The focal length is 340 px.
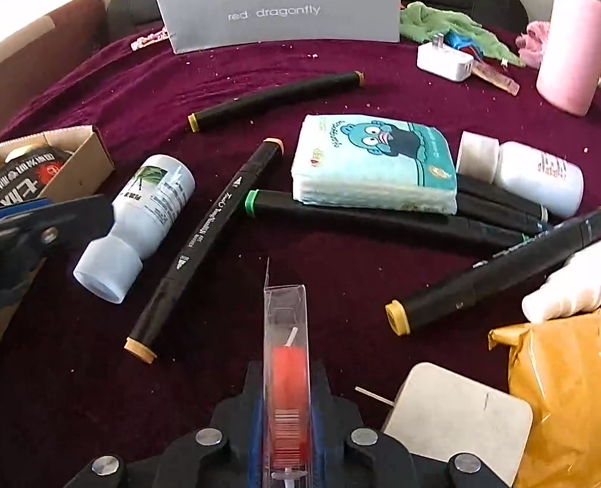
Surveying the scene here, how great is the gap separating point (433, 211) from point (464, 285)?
1.50 inches

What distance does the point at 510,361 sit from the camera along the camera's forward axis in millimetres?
110

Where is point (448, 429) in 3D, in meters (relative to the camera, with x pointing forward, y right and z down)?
(0.084, 0.047, 0.055)

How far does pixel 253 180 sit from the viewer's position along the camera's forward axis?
17.6 cm

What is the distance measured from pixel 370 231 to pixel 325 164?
37 mm

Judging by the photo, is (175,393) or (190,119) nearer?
(175,393)

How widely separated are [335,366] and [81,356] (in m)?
0.12

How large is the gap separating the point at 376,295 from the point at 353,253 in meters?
0.02

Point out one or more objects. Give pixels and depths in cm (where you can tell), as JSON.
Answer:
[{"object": "slim clear plastic box", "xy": [287, 367]}, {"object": "grey box", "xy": [283, 12], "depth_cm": 31.9}, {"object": "pink cylinder", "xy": [572, 51]}, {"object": "white charger", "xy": [444, 62], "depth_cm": 26.1}, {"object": "yellow packet", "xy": [568, 411]}, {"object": "dark red velvety cloth", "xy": [82, 367], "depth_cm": 12.7}]

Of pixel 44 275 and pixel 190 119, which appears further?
pixel 190 119

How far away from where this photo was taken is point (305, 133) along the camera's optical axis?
0.533 ft

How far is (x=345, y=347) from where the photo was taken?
0.418 ft

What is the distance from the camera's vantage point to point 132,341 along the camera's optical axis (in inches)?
4.76

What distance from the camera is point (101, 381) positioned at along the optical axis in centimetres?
12.3

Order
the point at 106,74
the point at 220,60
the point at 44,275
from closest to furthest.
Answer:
the point at 44,275 < the point at 220,60 < the point at 106,74

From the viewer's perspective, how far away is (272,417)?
0.09 metres

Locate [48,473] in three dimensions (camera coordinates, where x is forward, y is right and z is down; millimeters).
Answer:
(93, -115, 100)

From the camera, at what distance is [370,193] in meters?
0.14
